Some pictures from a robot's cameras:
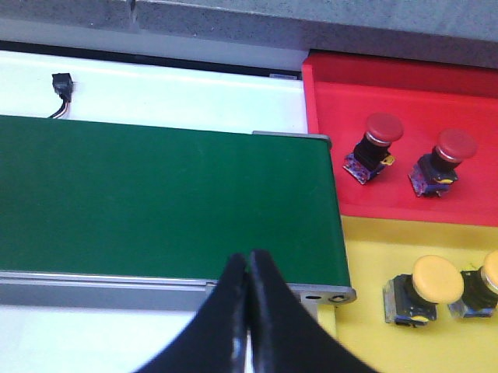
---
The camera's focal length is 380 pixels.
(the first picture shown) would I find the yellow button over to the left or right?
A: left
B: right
B
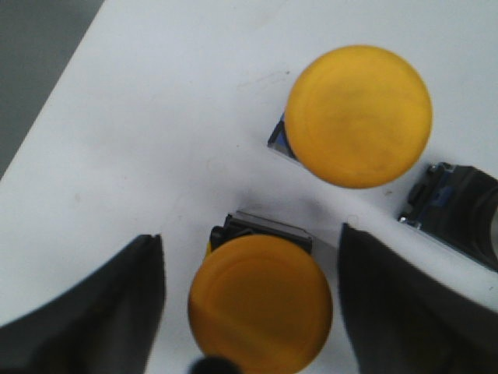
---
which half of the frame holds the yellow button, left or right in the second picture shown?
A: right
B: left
A
